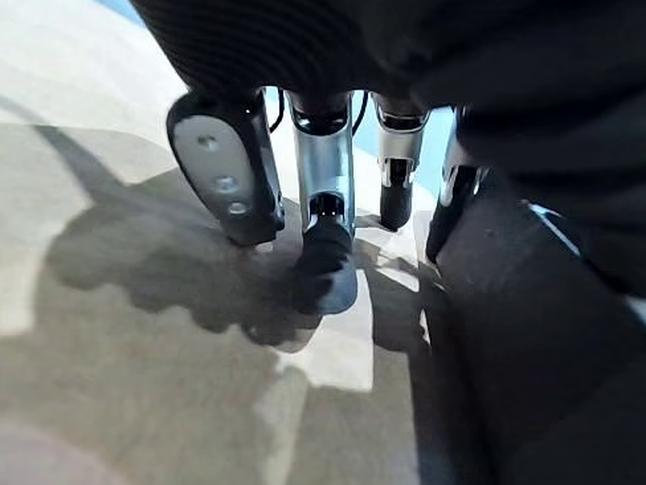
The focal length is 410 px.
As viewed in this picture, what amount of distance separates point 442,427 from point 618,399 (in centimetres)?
4.7

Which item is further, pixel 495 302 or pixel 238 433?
pixel 495 302

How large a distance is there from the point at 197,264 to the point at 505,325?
0.275 ft

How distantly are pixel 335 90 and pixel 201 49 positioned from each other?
0.078 feet

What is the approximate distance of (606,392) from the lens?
65 millimetres

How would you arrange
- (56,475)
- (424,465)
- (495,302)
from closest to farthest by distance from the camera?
(56,475) → (424,465) → (495,302)

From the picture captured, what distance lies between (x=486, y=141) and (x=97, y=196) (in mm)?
102

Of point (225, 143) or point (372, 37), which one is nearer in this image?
point (372, 37)

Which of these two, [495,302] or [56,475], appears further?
[495,302]

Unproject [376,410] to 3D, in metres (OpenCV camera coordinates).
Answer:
(0.013, 0.040, 0.095)

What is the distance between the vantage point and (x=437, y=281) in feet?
0.591

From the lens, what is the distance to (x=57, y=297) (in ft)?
0.276

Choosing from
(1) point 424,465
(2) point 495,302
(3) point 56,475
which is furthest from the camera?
(2) point 495,302

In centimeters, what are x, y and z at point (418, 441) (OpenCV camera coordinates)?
(2.3, 4.7, 9.1)

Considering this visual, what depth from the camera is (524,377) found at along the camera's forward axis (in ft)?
0.291

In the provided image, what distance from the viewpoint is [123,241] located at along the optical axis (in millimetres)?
108

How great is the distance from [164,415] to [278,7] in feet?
0.227

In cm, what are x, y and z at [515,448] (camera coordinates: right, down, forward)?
(4.1, 4.4, 8.2)

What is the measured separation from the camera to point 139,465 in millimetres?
63

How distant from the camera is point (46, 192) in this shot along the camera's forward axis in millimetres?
111

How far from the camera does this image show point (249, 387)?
8.5 centimetres

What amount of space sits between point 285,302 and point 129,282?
0.126 ft

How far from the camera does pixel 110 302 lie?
0.089 metres
